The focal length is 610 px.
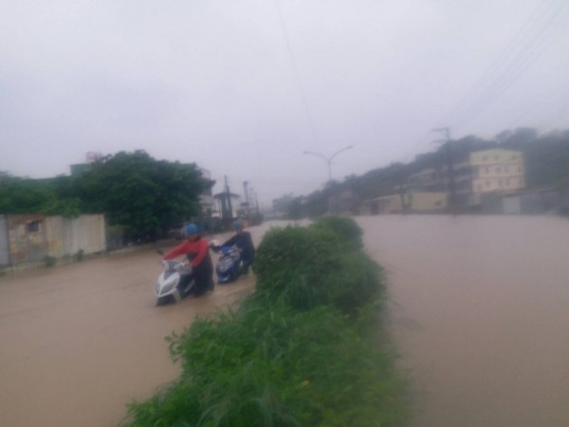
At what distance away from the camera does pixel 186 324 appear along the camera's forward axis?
26.2ft

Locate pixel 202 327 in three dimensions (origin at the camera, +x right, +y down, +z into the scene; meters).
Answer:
(-0.70, 0.98, 5.23)

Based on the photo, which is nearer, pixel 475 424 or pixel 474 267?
pixel 475 424

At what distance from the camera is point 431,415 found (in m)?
4.34

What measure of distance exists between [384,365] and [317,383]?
0.55 metres

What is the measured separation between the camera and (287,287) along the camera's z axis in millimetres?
6898

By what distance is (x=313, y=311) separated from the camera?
5.80 meters

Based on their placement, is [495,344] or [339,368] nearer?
[339,368]

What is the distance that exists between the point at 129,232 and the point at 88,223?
4149mm

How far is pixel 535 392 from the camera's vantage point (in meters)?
4.71

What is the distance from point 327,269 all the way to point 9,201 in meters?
20.5

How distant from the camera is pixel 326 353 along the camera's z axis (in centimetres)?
443

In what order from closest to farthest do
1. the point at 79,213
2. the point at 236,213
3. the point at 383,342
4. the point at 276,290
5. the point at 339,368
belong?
the point at 339,368
the point at 383,342
the point at 276,290
the point at 79,213
the point at 236,213

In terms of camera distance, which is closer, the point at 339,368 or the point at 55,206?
the point at 339,368

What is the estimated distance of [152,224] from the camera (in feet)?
106

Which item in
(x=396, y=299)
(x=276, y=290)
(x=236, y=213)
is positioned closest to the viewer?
(x=276, y=290)

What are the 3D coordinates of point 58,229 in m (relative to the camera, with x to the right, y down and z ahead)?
(-9.72, 0.67, 26.34)

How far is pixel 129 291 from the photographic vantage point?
13023mm

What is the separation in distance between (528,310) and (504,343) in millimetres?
1611

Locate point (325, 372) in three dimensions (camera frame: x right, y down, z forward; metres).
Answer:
(0.28, 1.06, 4.11)

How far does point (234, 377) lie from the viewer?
393 cm

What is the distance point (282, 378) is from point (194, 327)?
4.41 ft

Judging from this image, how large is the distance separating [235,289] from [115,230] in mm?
22563
